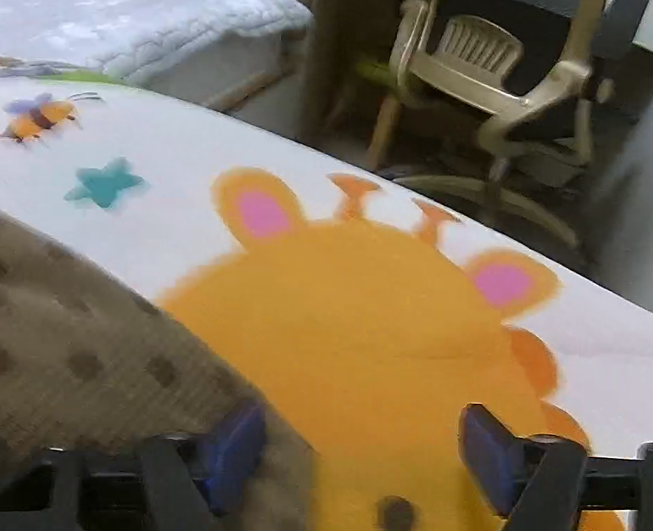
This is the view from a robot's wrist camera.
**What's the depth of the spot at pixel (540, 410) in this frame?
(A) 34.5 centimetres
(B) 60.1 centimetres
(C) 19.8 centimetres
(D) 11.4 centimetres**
C

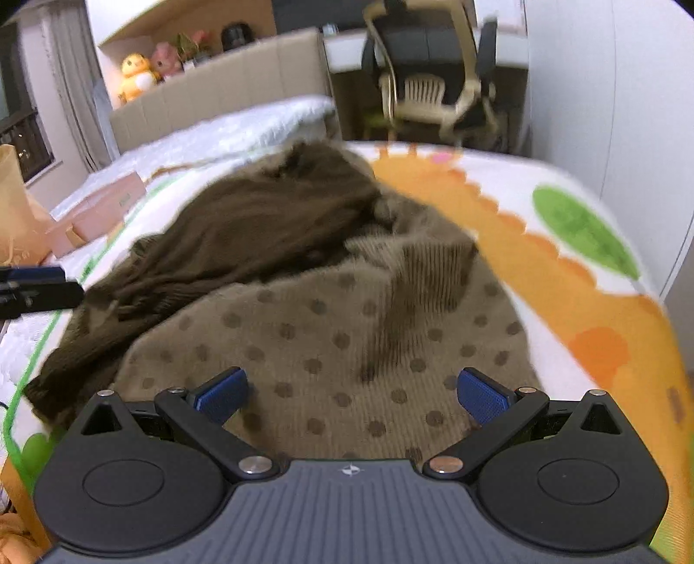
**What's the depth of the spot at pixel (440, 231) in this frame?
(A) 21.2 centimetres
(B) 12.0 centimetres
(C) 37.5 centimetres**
A

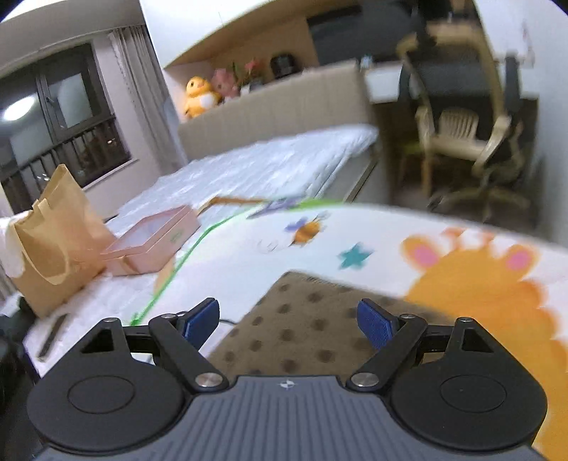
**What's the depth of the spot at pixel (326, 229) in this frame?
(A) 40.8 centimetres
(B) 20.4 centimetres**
A

